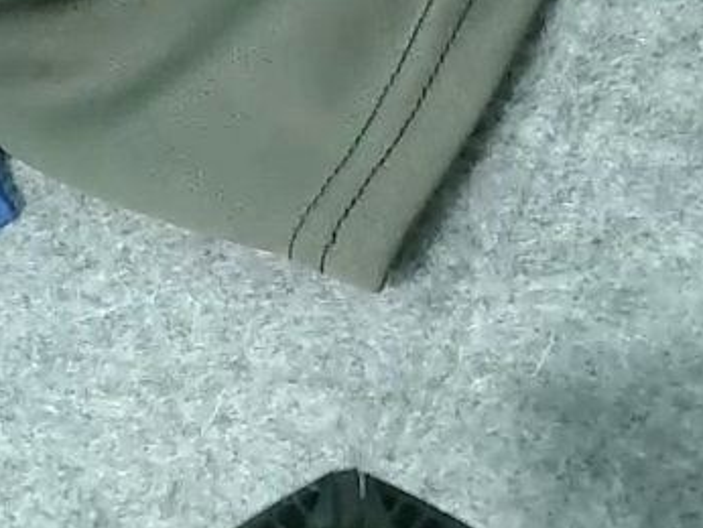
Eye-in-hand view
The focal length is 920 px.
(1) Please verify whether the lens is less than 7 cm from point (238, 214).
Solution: no
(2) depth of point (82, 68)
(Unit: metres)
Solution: 0.198 m
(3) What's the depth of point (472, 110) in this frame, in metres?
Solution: 0.174 m
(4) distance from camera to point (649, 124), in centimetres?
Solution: 17.4 cm
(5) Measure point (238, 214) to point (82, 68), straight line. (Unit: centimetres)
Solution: 4.9 cm
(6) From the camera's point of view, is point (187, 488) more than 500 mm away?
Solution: no
